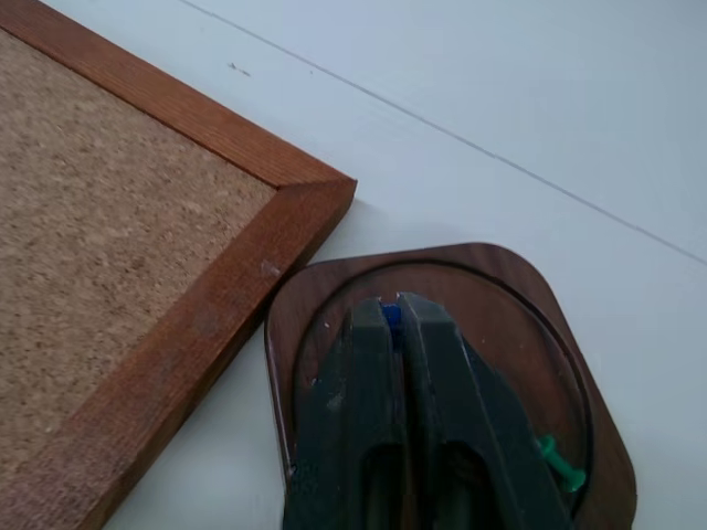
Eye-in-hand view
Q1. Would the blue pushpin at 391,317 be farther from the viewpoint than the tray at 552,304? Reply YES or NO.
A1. NO

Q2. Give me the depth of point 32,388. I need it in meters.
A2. 0.100 meters

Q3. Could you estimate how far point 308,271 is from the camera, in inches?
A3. 5.0 inches

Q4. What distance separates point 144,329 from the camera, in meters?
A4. 0.111 meters

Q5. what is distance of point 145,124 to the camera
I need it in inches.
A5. 5.7 inches

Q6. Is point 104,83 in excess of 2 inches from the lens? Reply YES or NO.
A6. YES

